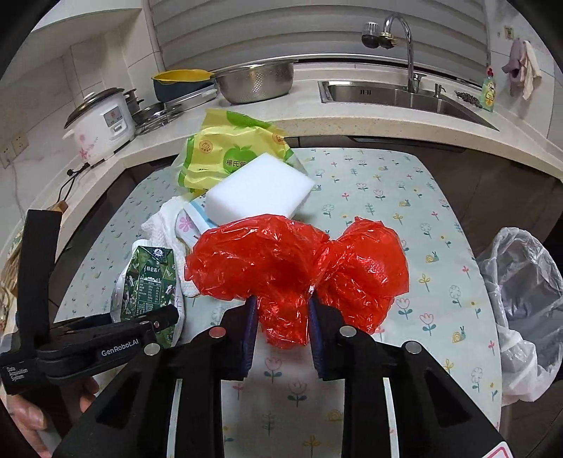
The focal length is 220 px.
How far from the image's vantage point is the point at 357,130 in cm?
37.9

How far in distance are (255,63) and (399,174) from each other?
0.842 meters

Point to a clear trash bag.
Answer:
[528, 310]

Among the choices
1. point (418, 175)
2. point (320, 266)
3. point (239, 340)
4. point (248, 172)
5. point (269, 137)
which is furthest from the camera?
point (418, 175)

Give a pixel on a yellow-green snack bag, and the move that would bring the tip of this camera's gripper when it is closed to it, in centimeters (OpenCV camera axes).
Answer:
(229, 151), offset (-6.9, -14.4, 12.5)

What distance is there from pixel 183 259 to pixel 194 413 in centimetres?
20.8

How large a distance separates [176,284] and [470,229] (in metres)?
0.815

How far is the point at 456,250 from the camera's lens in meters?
0.208

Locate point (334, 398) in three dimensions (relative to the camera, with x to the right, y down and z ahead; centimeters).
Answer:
(4.2, 13.2, 14.0)

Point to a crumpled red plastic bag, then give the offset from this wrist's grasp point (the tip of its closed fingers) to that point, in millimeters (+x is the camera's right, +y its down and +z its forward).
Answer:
(282,261), offset (-2, -25, -21)

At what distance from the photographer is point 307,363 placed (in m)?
0.165

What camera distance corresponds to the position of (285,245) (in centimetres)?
10.8

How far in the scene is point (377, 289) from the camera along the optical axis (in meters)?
0.114

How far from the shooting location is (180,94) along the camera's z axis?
0.634m

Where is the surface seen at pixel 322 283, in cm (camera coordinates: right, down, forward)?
(2.2, 2.6, 11.7)

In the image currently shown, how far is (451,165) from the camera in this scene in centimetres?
39.6

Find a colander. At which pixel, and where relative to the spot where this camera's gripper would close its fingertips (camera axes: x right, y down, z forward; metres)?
(257, 82), offset (-0.070, -0.456, 0.355)

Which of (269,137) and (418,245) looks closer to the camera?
(418,245)

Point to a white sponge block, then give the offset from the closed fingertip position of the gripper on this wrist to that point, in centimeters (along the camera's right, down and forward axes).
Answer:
[260, 190], offset (-2.1, -7.9, 6.6)

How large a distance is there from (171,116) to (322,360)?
848 mm

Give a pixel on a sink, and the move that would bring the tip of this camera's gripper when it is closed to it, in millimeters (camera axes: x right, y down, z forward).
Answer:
[398,94], offset (463, -608, 521)

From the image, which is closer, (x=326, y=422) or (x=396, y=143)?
(x=326, y=422)

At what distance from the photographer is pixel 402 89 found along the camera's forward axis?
2.094 ft
